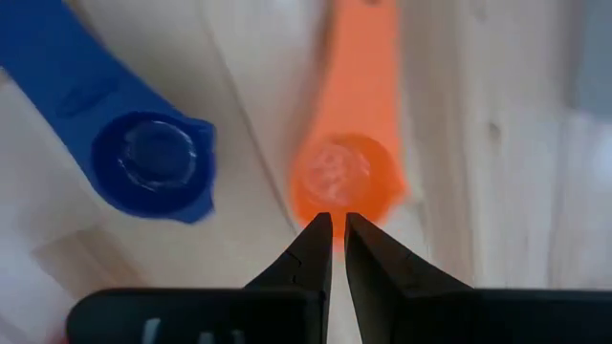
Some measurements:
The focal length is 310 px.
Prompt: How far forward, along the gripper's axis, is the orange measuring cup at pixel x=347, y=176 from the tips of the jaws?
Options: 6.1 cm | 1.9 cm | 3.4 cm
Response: 6.1 cm

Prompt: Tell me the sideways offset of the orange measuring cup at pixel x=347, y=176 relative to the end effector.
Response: right: 0.9 cm

